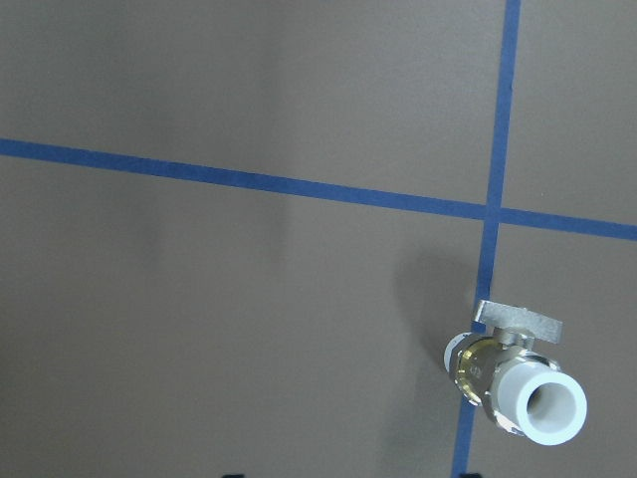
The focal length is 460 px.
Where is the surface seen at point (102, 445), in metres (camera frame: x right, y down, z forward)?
(-0.133, 0.126, 0.284)

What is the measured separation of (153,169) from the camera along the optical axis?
285 millimetres

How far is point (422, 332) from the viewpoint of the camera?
0.296 metres

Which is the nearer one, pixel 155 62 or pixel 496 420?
pixel 496 420

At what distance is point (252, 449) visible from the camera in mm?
289

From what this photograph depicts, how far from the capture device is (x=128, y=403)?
284 millimetres

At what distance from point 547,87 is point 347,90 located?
131mm

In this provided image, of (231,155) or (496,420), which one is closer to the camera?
(496,420)

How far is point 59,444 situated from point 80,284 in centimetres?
9.9

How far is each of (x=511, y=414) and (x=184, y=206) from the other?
0.212 m

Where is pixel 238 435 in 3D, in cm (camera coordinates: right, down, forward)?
(-5.0, 12.2, 28.9)

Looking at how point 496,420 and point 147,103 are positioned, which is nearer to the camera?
point 496,420

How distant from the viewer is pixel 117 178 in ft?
0.932

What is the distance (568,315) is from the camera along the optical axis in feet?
0.991

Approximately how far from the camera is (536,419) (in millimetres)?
213

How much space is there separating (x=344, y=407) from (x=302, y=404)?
0.027m

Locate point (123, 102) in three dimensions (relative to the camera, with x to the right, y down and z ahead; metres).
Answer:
(-0.120, -0.086, 0.284)

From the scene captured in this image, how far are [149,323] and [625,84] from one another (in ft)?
1.131

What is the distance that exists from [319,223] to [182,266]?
0.089m

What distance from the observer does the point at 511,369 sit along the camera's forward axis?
0.221 m

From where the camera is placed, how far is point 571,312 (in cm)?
30.2
